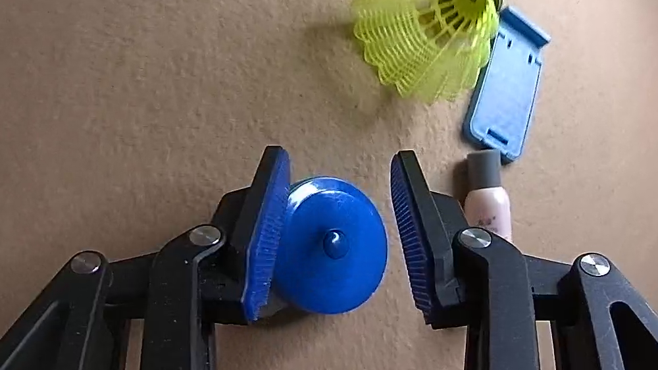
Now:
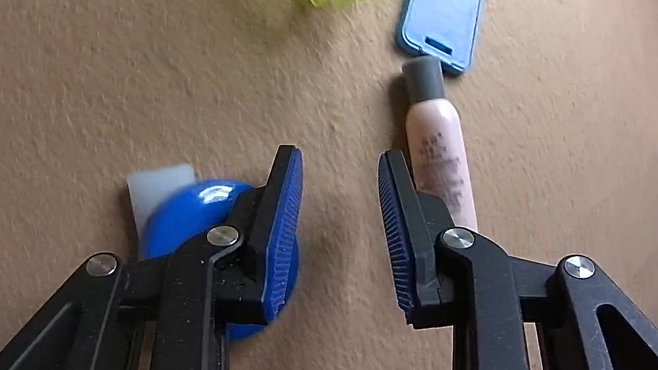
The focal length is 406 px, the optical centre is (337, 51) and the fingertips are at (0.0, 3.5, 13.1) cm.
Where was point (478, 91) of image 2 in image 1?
[523, 177]
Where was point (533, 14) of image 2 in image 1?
[576, 106]
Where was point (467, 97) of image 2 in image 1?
[514, 183]
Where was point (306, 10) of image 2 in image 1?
[393, 98]
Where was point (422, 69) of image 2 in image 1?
[485, 160]
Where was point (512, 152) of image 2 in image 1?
[545, 232]
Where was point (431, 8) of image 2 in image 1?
[495, 102]
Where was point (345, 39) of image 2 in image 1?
[422, 127]
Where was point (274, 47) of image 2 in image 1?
[364, 130]
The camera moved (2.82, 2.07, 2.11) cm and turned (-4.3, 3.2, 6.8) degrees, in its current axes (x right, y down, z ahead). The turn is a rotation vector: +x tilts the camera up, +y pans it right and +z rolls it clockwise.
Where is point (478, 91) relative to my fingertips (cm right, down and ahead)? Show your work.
Match in image 1: (523, 177)
Lens distortion: too large to triangulate
Depth ≈ 17.6 cm
Right of the camera ≈ 6.4 cm
Down from the camera ≈ 1.8 cm
Offset = (right, down, depth) − fingertips = (6.4, 1.8, 17.6) − (0.0, 3.5, 13.1) = (6.4, -1.7, 4.5) cm
Between the fingers? no
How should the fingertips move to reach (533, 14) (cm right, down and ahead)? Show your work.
Match in image 1: (576, 106)
Lens distortion: too large to triangulate
Depth ≈ 20.6 cm
Right of the camera ≈ 10.8 cm
Down from the camera ≈ -2.1 cm
Offset = (right, down, depth) − fingertips = (10.8, -2.1, 20.6) − (0.0, 3.5, 13.1) = (10.8, -5.6, 7.5) cm
Between the fingers? no
